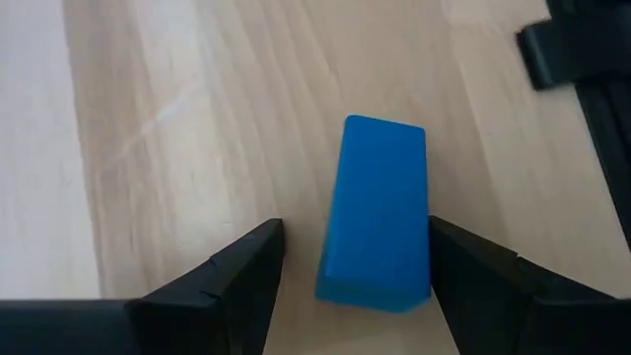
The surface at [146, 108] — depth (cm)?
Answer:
approx. 10.8 cm
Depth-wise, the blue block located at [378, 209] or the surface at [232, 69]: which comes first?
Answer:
the blue block located at [378, 209]
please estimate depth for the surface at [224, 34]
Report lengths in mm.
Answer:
approx. 113 mm
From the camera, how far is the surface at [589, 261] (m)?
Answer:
approx. 0.111 m
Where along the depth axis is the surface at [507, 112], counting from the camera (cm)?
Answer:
approx. 11.5 cm
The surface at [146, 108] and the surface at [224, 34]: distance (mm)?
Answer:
approx. 38 mm
